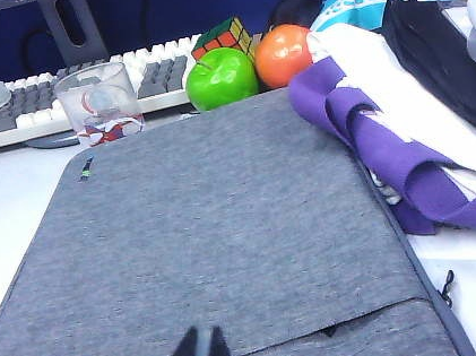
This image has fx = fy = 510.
Is 10 centimeters more than the distance from the fingertips to the gray bag at (224, 252)? Answer in JSON. Answer: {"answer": false}
